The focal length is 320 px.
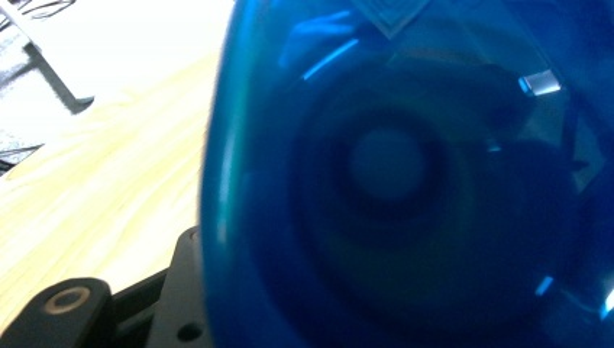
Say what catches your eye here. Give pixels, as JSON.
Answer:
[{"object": "translucent blue container", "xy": [404, 174]}]

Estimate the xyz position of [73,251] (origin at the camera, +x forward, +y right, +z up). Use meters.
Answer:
(0.241, -0.181, -0.060)

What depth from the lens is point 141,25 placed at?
1288 millimetres

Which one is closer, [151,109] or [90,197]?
[90,197]

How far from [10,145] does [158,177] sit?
4.032ft

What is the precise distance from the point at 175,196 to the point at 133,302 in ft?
0.66

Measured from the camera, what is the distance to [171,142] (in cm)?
27.6

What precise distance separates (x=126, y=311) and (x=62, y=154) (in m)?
0.29

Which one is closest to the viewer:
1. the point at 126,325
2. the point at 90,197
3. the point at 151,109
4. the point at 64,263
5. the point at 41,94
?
the point at 126,325

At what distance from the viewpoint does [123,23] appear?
130.4 cm

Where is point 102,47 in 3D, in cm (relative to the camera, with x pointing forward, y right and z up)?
(125.5, -82.6, 51.2)

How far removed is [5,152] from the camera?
42.28 inches

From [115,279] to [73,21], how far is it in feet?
5.26

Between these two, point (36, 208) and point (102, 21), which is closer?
point (36, 208)

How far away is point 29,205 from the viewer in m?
0.26

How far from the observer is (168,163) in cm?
26.8

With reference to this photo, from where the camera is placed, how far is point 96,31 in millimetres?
1302

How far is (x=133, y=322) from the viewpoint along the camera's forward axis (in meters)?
0.06
